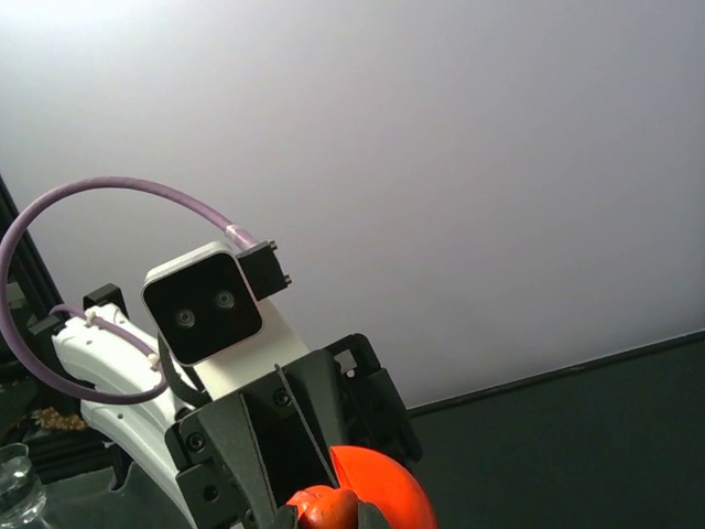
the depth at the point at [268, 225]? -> approx. 65.0 cm
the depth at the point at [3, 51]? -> approx. 51.9 cm
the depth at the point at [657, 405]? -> approx. 66.1 cm
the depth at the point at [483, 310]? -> approx. 75.7 cm
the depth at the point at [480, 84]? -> approx. 62.2 cm
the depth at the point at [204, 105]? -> approx. 57.8 cm
